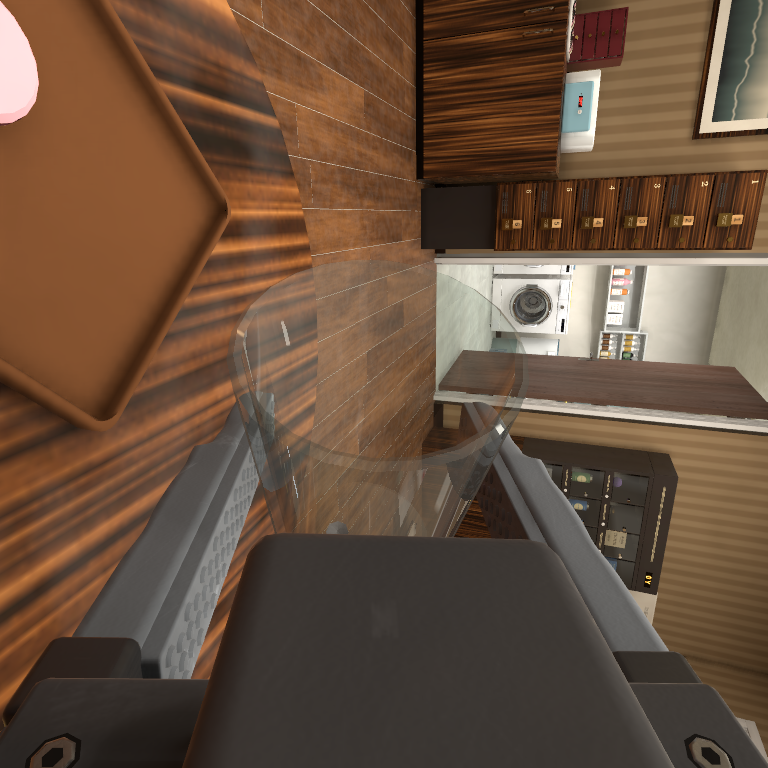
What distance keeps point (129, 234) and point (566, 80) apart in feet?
8.564

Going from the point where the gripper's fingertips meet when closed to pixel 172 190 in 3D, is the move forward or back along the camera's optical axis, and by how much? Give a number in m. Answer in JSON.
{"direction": "forward", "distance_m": 0.036}

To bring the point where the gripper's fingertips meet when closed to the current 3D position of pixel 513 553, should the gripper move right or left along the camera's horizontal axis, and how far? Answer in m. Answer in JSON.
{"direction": "right", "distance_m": 0.018}

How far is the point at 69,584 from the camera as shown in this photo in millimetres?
179

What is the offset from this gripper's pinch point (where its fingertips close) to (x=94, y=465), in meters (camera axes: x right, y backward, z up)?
(-0.103, -0.017, -0.019)

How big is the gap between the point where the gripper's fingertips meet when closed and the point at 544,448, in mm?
3094

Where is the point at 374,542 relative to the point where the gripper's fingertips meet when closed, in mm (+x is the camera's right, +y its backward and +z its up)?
(5, 120, -3)

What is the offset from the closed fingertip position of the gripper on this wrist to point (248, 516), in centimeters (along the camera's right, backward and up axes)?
(-7.3, -11.6, -6.4)

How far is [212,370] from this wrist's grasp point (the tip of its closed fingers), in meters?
0.111

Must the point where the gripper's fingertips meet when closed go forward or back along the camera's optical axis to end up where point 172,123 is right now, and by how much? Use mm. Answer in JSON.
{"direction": "forward", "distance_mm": 26}

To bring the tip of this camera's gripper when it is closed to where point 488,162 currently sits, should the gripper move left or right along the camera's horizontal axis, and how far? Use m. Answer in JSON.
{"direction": "right", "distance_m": 0.510}

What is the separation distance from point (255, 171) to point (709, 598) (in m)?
3.909

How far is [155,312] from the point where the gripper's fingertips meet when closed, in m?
0.101

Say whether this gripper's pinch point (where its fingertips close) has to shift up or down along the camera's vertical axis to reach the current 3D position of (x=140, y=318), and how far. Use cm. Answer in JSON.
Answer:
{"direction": "up", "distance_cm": 3.8}

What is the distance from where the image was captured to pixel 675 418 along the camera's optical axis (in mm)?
2891

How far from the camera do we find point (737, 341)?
4.731 meters

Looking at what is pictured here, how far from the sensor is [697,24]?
232.7cm

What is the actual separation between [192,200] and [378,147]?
6.748ft

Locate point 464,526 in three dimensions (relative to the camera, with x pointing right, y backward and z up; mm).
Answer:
(533, -3256, -944)

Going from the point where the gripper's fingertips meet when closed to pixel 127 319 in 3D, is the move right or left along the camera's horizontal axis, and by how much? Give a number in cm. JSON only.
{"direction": "left", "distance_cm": 9.3}
